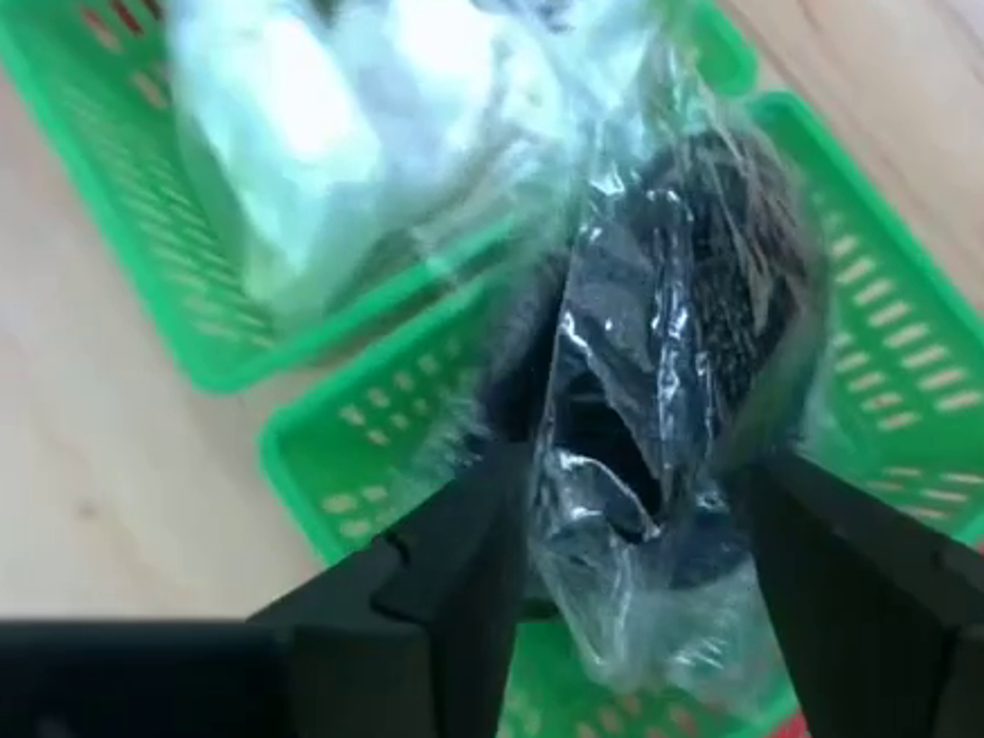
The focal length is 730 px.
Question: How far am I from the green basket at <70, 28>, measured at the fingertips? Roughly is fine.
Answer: 18 centimeters

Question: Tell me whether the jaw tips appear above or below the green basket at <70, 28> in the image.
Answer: below

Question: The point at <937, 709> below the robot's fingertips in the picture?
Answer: yes

